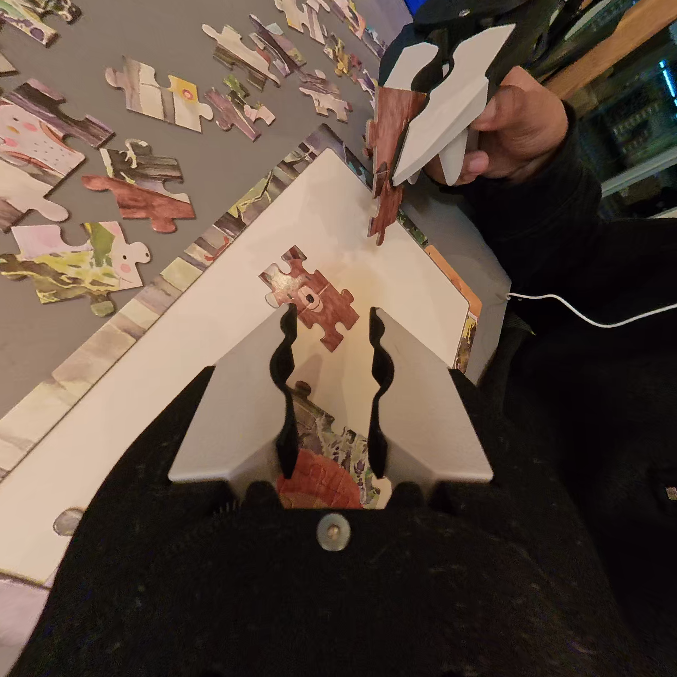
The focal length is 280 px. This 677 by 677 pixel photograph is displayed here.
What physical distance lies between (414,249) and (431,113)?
0.368 ft

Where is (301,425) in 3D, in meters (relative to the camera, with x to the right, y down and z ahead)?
(-0.020, 0.048, 0.156)

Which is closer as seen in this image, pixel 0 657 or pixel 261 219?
pixel 0 657

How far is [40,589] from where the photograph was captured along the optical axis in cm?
9.4

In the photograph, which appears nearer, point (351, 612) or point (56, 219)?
point (351, 612)

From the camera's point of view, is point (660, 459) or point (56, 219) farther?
point (660, 459)

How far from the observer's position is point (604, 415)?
20.2 centimetres

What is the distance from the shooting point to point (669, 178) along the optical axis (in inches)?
129.20

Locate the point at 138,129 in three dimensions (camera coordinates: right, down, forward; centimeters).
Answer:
(-10.0, -10.4, 14.2)

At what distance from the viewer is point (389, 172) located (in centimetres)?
14.6

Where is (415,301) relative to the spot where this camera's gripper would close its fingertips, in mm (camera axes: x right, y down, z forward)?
(63, -16, 80)

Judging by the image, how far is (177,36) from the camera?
0.538 ft

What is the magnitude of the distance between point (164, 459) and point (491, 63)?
21.4cm

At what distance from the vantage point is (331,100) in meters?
0.226

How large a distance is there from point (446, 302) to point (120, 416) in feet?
0.792

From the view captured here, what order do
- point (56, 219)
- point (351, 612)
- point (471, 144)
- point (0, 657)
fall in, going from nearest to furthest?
point (351, 612), point (0, 657), point (56, 219), point (471, 144)

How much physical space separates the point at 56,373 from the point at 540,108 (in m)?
0.310

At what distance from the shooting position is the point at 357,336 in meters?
0.191

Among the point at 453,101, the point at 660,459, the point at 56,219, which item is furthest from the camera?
the point at 660,459

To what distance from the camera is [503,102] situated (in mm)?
174

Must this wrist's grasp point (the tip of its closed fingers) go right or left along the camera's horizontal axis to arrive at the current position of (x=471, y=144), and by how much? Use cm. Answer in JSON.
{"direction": "right", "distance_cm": 10.2}

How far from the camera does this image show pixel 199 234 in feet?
0.486

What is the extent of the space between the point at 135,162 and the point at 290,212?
0.081 meters

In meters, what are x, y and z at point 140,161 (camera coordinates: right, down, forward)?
(-0.097, -0.087, 0.139)

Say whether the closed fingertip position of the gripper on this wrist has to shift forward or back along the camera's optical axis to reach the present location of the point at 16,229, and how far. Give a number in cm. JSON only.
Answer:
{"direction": "back", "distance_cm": 4.3}

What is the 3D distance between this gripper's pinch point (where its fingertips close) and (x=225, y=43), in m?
0.190

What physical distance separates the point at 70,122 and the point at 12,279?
0.251ft
